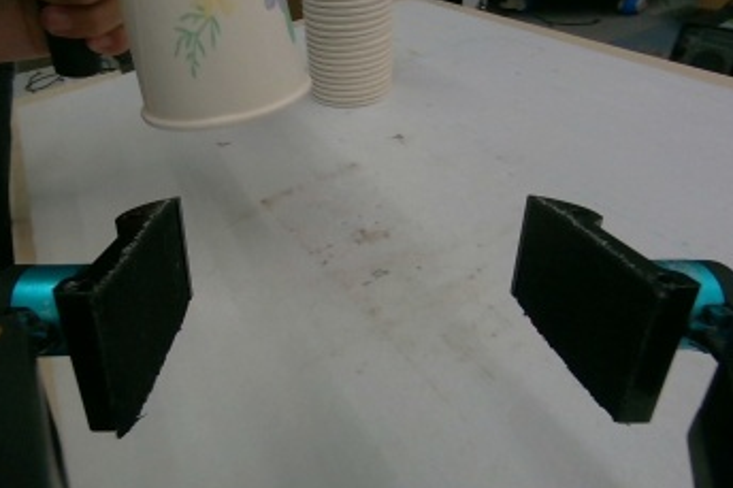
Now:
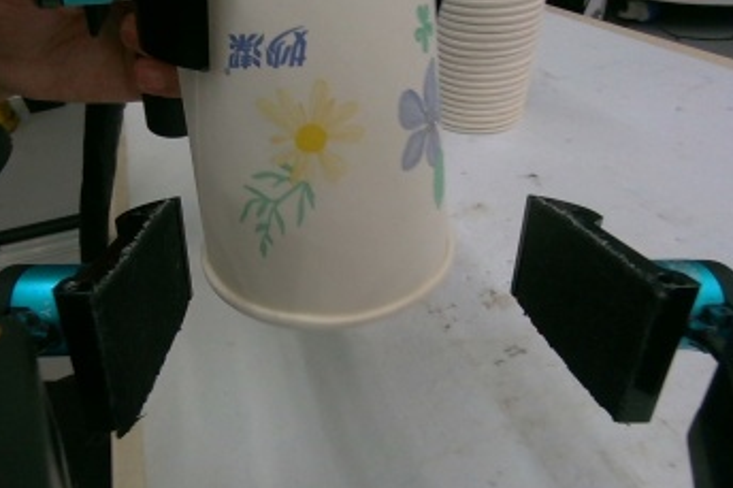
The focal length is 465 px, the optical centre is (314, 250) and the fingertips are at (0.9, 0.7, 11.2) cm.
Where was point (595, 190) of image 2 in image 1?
[448, 143]
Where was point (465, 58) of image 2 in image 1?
[331, 39]
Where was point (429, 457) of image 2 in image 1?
[309, 362]
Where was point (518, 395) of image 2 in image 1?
[382, 305]
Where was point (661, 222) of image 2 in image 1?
[499, 162]
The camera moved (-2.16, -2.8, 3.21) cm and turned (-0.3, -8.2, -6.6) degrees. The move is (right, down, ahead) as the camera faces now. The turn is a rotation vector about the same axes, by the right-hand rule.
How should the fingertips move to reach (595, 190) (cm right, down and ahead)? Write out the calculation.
Match in image 1: (448, 143)
Lens distortion: small
Without the rotation = (448, 143) rotated by (0.3, 8.2, 6.6) degrees = (536, 155)
Disparity in x = 536 - 595 = -59 px
Pixels from centre = 536 - 314 = 222 px
Depth = (focal length * move right - pixels from centre * move ahead) / disparity = (465 * (-2.16) - 222 * 3.21) / (-59) = (-1004.4 - 712.62) / (-59) = -1717.02 / (-59) = 29.1 cm
Right of the camera ≈ 17.8 cm
Down from the camera ≈ -3.8 cm
Offset = (right, down, depth) - fingertips = (17.8, -3.8, 29.1) - (0.9, 0.7, 11.2) = (16.9, -4.5, 17.9) cm
Between the fingers? no
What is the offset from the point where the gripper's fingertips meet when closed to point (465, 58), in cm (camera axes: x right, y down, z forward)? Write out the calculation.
Match in image 1: (331, 39)
Lens distortion: small
Without the rotation = (331, 39) rotated by (0.3, 8.2, 6.6) degrees = (423, 39)
Disparity in x = 423 - 465 = -42 px
Pixels from centre = 423 - 314 = 109 px
Depth = (focal length * move right - pixels from centre * move ahead) / disparity = (465 * (-2.16) - 109 * 3.21) / (-42) = (-1004.4 - 349.89) / (-42) = -1354.29 / (-42) = 32.2 cm
Right of the camera ≈ 10.5 cm
Down from the camera ≈ -13.4 cm
Offset = (right, down, depth) - fingertips = (10.5, -13.4, 32.2) - (0.9, 0.7, 11.2) = (9.6, -14.1, 21.0) cm
Between the fingers? no
